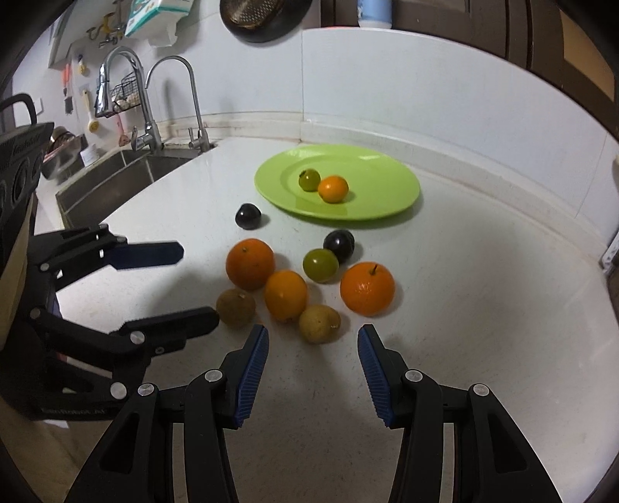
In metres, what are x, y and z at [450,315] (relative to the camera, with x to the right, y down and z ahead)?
(0.112, 0.040, 0.168)

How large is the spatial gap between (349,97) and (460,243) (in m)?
0.30

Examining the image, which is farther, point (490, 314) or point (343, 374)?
point (490, 314)

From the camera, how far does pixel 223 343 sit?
0.15 meters

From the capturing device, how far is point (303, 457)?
0.342 ft

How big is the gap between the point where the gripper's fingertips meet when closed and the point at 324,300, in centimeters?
5.3

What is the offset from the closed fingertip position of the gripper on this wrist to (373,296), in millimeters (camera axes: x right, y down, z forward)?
(39, -16, 22)

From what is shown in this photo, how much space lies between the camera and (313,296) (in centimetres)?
18.3

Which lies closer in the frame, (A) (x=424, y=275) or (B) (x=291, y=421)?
(B) (x=291, y=421)

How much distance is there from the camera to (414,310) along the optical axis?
17.3 centimetres

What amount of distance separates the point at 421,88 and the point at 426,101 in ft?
0.08

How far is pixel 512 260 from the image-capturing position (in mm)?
210

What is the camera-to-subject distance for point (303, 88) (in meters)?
0.36

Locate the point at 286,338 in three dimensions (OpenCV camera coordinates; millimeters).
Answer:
(-18, 50, 159)

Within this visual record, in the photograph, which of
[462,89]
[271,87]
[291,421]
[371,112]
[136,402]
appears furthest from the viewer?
[271,87]

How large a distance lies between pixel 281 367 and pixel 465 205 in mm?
317

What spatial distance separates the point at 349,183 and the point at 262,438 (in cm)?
28.9

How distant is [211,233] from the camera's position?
23.8cm

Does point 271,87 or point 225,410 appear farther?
point 271,87

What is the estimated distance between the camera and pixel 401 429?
11.3cm

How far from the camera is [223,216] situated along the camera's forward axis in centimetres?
25.8

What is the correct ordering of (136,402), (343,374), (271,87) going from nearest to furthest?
(136,402) < (343,374) < (271,87)

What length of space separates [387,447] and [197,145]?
57.7 cm

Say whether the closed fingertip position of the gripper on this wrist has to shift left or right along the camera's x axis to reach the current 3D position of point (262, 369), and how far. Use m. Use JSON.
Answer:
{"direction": "left", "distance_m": 0.024}

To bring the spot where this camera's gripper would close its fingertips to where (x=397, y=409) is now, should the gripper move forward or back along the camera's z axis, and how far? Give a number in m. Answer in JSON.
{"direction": "back", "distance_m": 0.065}

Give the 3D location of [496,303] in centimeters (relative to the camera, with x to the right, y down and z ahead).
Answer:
(17.1, 3.5, 17.3)

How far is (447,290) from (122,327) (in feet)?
0.76
